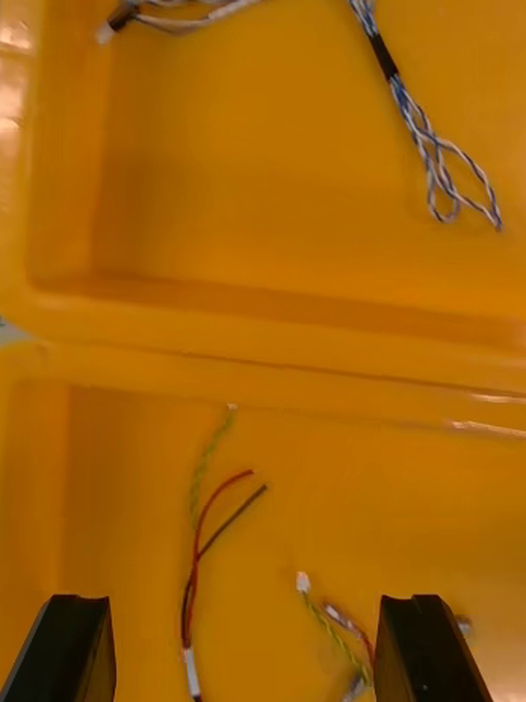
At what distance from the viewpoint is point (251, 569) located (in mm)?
283

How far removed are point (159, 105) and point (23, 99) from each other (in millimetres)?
73

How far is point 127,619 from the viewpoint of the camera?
0.288 m

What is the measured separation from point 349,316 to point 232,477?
0.322 feet

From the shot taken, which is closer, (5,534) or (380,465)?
(5,534)

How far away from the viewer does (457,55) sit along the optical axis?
0.802ft

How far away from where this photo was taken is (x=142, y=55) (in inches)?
9.67

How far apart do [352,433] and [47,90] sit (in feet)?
0.609

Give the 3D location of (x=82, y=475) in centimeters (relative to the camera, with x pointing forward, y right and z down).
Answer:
(27.7, -8.4, 5.8)

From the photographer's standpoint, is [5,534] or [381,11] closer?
[5,534]

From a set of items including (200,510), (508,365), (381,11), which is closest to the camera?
(508,365)

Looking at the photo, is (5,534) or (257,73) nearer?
(5,534)

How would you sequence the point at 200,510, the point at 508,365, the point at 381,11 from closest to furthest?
1. the point at 508,365
2. the point at 381,11
3. the point at 200,510

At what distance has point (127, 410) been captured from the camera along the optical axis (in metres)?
0.272

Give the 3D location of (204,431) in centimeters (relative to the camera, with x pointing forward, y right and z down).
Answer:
(27.3, -2.6, 3.6)

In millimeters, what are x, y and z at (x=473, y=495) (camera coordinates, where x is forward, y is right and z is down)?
(277, 96, 65)

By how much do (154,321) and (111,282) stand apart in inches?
2.00

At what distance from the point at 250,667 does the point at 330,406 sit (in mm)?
160

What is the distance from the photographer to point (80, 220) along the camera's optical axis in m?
0.247

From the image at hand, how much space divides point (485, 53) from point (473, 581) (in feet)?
0.769

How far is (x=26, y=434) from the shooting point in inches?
9.00

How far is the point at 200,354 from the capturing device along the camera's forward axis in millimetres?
203

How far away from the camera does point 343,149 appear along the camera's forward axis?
0.252m
